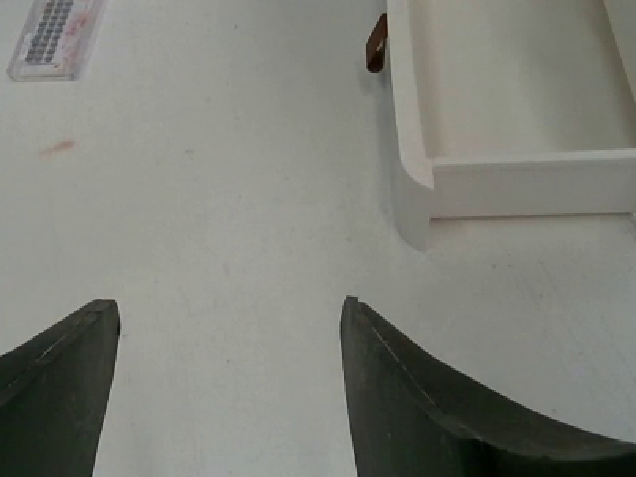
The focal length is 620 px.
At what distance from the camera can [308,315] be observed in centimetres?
38.7

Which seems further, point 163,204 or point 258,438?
point 163,204

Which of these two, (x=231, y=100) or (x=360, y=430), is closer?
(x=360, y=430)

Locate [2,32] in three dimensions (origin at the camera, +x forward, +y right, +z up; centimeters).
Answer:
(53.2, -28.5, 18.7)

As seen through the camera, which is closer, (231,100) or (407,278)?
(407,278)

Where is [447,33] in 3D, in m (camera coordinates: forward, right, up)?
(0.482, 0.097, 0.155)

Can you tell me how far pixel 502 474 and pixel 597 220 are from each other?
378 mm

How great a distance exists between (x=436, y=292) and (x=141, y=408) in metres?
0.194

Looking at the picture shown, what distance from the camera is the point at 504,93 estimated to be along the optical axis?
1.481 feet

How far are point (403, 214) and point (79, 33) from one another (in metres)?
0.334

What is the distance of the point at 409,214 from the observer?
14.84 inches

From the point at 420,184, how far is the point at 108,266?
0.218 meters

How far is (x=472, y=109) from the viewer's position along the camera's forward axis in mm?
448

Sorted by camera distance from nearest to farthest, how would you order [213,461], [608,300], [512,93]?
[213,461], [608,300], [512,93]

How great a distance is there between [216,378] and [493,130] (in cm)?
25.0

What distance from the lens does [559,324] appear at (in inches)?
14.68

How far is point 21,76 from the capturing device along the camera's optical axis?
19.87 inches

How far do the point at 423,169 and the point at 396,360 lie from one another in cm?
24.5

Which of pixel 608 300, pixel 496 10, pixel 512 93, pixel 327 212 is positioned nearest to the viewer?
pixel 608 300

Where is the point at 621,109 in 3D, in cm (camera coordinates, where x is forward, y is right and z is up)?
(42.7, 19.8, 8.4)

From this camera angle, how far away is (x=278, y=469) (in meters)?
0.345

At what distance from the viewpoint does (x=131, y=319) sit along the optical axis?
39.4 cm

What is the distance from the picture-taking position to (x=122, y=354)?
383mm
